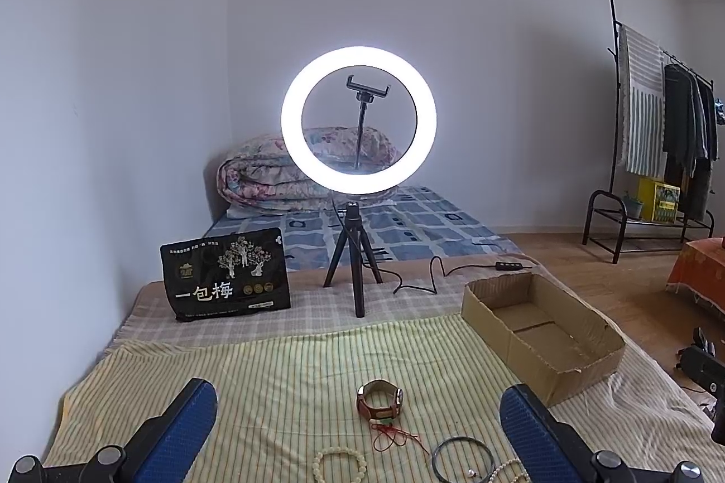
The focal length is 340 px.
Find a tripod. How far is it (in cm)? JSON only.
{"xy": [352, 235], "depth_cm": 61.8}
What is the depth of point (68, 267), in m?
0.42
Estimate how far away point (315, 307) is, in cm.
64.2
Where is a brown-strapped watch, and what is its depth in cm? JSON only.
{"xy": [389, 413], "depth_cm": 38.6}
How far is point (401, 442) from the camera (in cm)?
36.0
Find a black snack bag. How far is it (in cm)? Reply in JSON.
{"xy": [231, 275], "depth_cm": 60.1}
